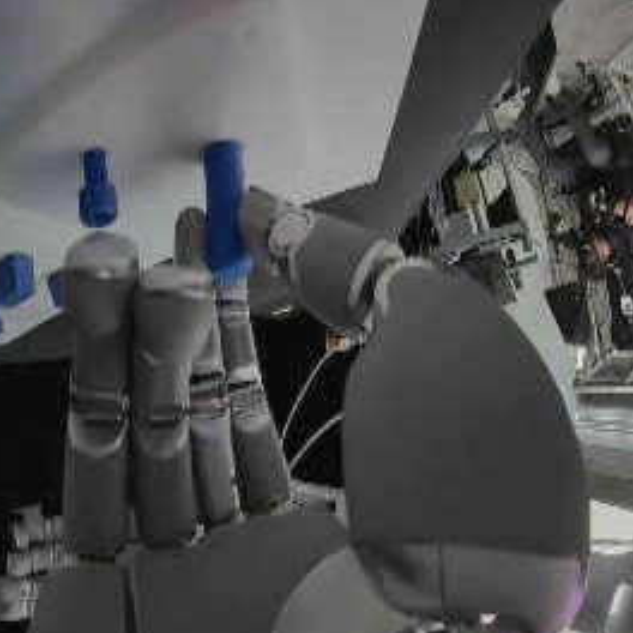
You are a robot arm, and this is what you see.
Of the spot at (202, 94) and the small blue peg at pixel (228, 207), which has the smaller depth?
spot at (202, 94)

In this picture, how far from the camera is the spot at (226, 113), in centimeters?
11

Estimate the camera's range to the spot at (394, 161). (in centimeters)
21

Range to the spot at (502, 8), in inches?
4

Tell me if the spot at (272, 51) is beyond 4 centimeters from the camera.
Yes

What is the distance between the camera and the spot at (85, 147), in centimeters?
9

